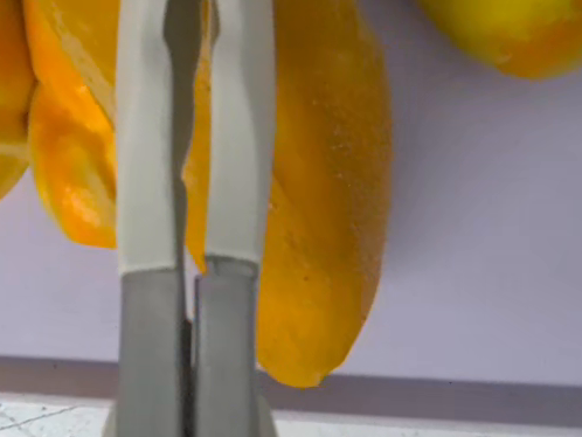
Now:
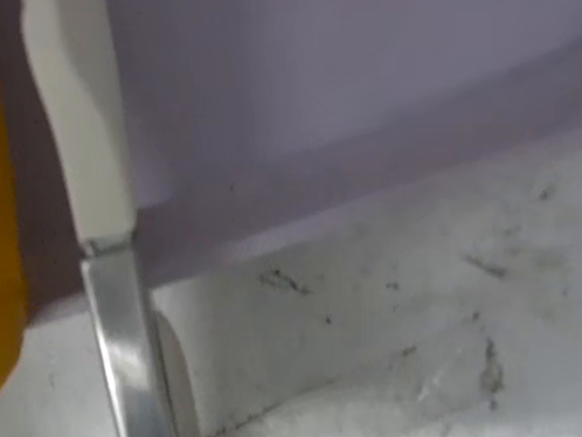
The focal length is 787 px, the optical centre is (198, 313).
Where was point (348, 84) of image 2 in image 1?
[565, 361]
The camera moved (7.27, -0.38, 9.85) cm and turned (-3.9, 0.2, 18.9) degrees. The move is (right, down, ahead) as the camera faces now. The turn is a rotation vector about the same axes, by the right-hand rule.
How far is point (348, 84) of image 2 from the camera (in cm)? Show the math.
Match in image 1: (565, 361)
Lens distortion: small, but non-square pixels can throw off triangulation
Depth by eye: about 11.2 cm
